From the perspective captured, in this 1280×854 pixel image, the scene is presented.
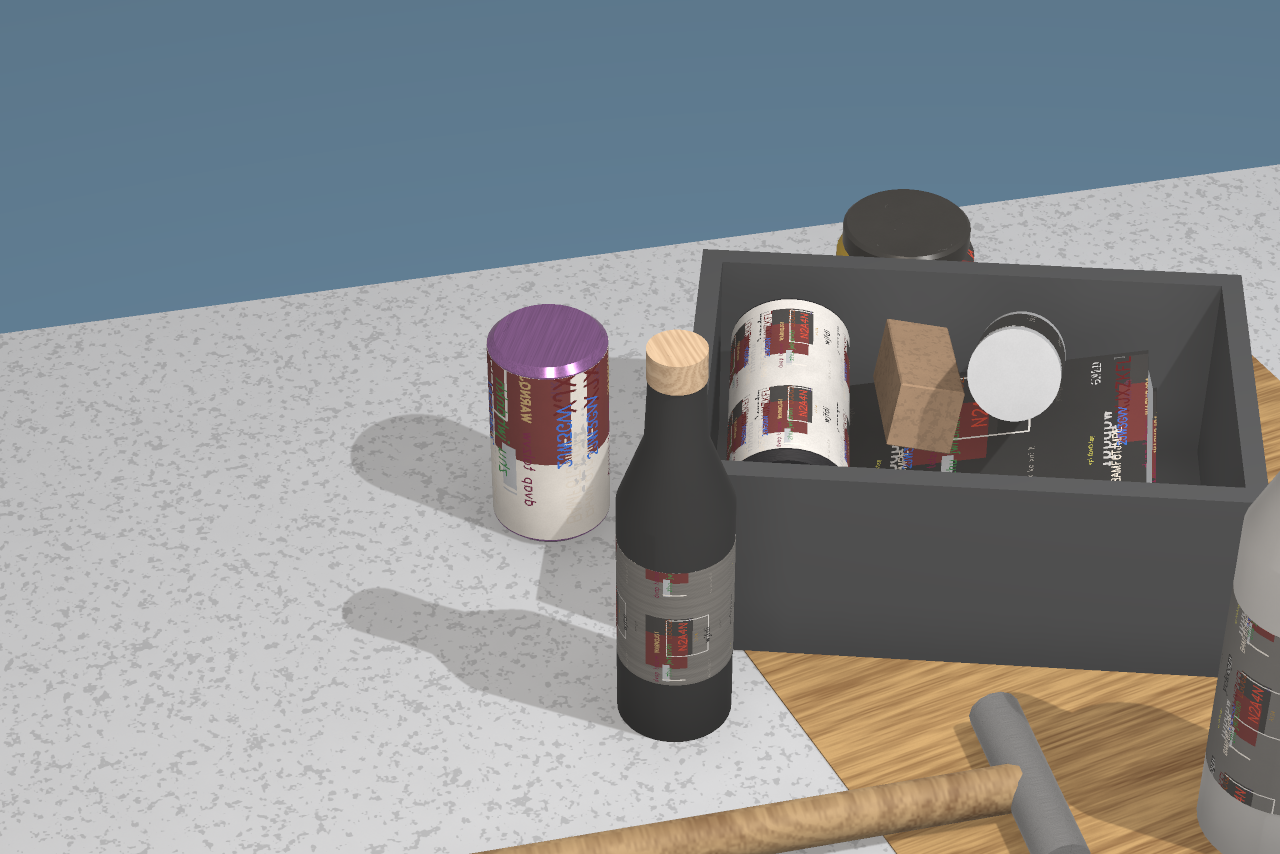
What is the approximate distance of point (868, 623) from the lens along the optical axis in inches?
61.53

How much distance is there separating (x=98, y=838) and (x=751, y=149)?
84.01 inches

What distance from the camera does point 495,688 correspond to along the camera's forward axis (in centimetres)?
156.1

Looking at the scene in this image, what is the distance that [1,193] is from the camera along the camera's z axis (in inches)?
135.04

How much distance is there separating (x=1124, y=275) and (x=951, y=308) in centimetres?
9.7

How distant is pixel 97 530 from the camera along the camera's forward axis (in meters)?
1.662

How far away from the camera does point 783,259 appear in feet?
5.443

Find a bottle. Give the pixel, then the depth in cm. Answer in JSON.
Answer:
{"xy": [675, 556], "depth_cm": 145.1}

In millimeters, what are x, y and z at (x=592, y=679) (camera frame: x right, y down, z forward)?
(-25, 133, 1566)

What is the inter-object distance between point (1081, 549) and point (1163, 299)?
0.196 metres

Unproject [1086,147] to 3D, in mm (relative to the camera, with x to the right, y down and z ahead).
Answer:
(528, -331, 3505)

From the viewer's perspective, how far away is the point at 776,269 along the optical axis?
1657mm

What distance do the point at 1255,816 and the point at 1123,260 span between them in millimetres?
523

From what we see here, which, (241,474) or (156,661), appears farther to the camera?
(241,474)

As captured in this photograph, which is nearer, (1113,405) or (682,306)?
(1113,405)

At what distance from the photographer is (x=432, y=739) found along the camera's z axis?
60.26 inches

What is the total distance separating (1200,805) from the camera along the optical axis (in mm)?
1477
